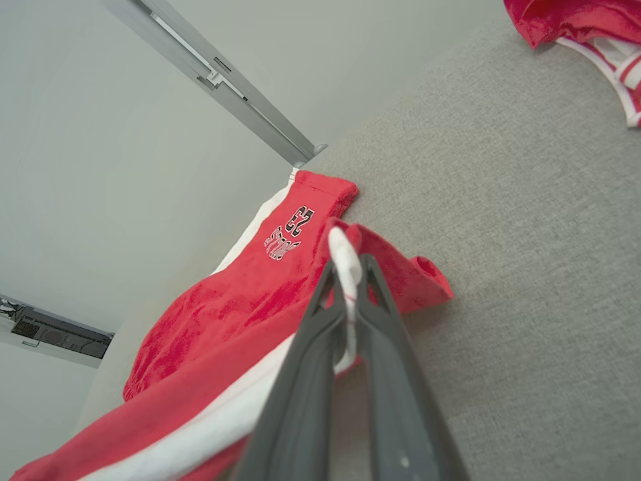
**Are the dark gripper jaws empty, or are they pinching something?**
Pinching something

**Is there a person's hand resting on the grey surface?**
No, no hand is visible.

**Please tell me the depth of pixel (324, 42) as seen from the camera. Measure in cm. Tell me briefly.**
Maybe 60.1 cm.

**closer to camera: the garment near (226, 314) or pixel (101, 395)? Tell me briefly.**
That's the garment near (226, 314).

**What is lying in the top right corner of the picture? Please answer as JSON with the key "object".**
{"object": "red and white garment"}

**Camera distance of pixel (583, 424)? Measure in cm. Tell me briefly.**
Approximately 12.0 cm.

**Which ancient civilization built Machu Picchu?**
The Inca

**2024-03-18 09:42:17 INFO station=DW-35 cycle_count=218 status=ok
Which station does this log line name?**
DW-35

